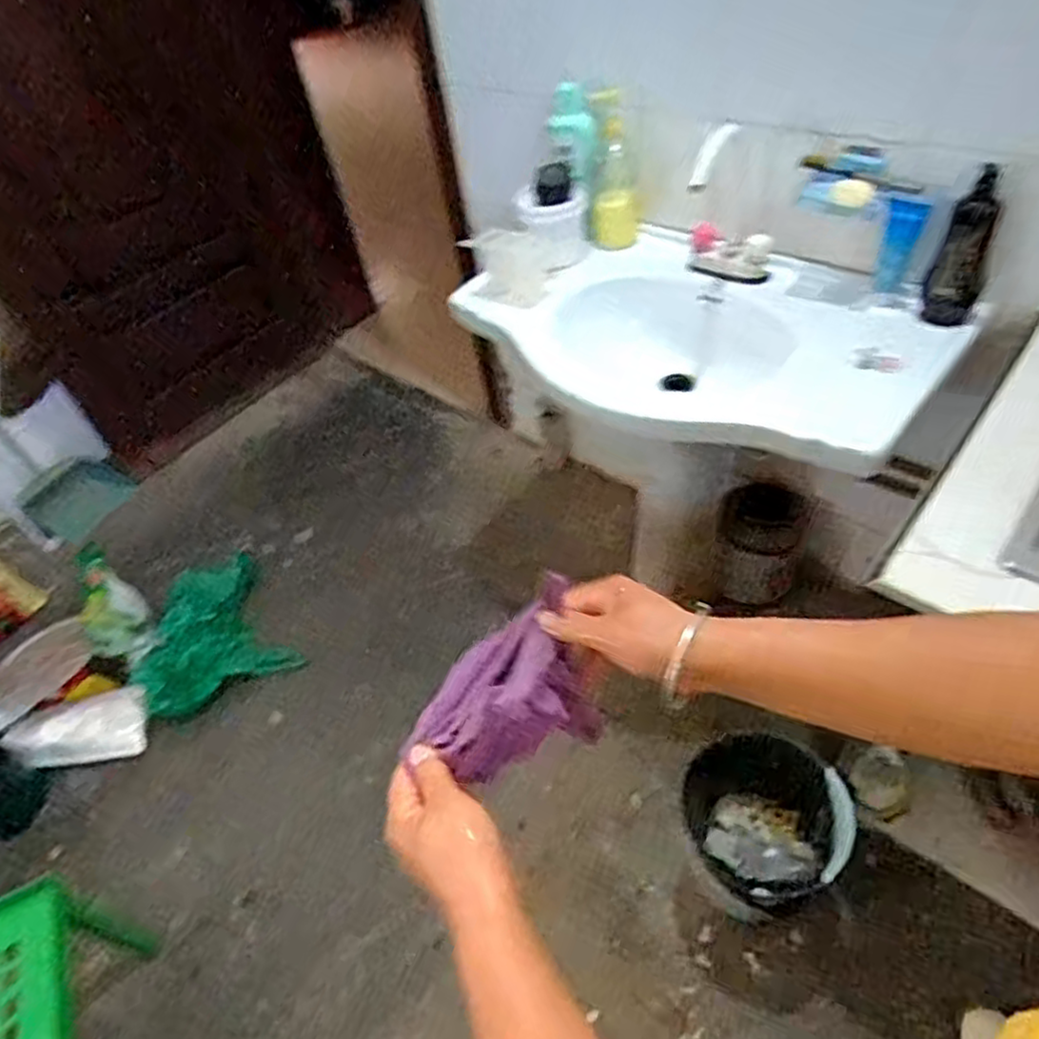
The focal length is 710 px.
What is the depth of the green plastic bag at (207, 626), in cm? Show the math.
Edges: (150, 715), (296, 651)
Actual span: about 38.6 cm
Span in pixels = sqrt((296 - 150)^2 + (715 - 651)^2) = 159 px
Distance from the camera = focal length * actual span / span in pixels = 710 * 38.6 / 159 = 172.4 cm
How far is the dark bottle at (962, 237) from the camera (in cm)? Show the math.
Edges: (998, 166), (931, 324)
Actual span: about 23.6 cm
Span in pixels = sqrt((998 - 931)^2 + (324 - 166)^2) = 172 px
Distance from the camera = focal length * actual span / span in pixels = 710 * 23.6 / 172 = 97.4 cm
